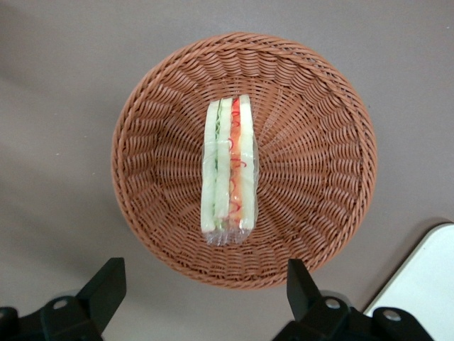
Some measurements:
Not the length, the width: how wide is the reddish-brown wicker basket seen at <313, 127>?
0.287 meters.

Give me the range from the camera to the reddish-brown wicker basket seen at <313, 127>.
0.327 meters.

